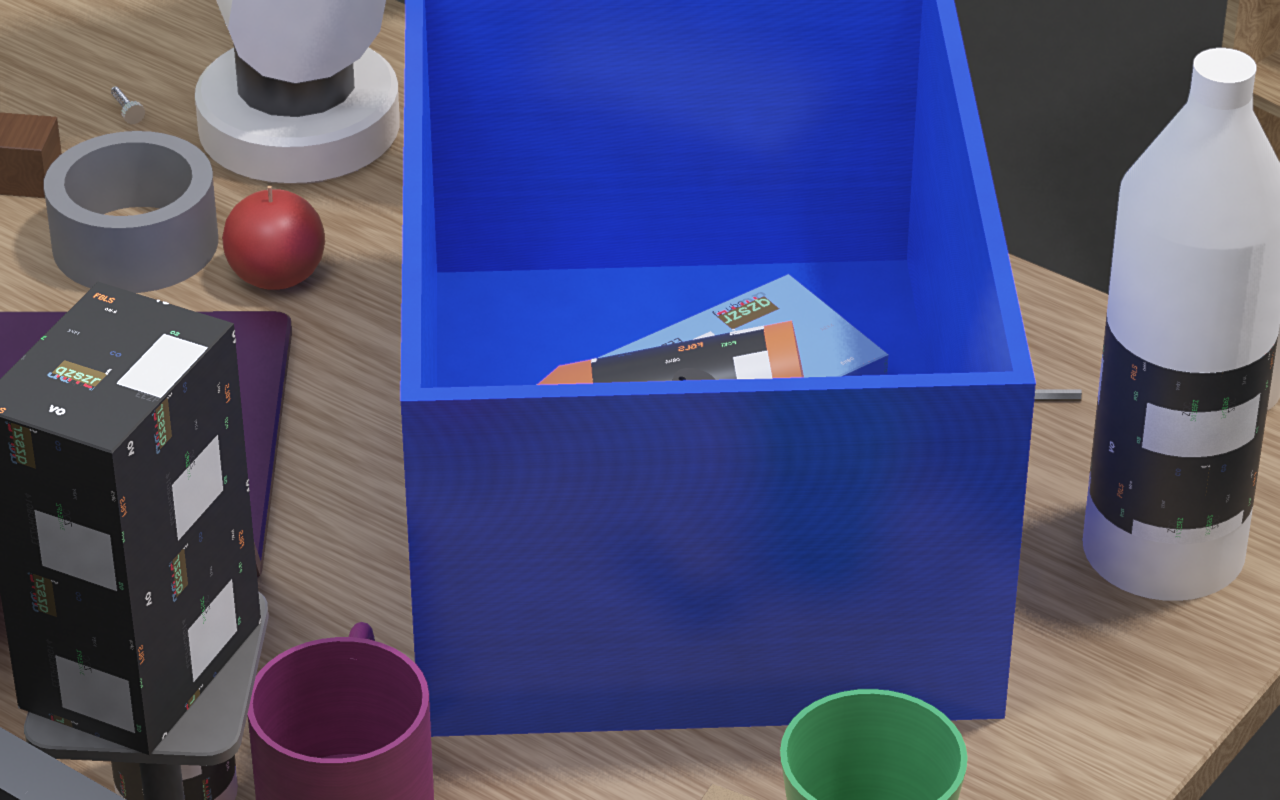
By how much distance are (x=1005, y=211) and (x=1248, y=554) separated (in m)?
1.746

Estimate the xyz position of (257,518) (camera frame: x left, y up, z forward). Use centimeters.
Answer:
(20.7, -6.4, 188.6)

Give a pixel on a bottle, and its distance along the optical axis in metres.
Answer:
(1188, 346), 1.746 metres

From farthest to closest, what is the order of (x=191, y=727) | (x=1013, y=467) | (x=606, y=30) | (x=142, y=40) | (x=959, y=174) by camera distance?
(x=142, y=40), (x=606, y=30), (x=959, y=174), (x=1013, y=467), (x=191, y=727)

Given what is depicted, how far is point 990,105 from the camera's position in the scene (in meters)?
3.756

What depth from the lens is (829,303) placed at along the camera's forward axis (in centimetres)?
205.0

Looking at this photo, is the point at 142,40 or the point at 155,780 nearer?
the point at 155,780

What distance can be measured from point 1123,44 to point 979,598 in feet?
7.242

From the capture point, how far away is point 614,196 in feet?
6.708

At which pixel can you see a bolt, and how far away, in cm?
(129, 108), 219.1 cm

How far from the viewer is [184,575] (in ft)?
4.872

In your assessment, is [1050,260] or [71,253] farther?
[1050,260]

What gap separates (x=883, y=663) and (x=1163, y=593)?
0.185m

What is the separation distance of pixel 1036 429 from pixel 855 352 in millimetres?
112

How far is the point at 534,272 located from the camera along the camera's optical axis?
6.804 feet

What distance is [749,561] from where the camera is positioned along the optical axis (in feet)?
5.600

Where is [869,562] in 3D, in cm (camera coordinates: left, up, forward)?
(-11.3, -8.0, 171.1)

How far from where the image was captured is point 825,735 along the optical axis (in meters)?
1.654

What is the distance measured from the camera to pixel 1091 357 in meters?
2.015
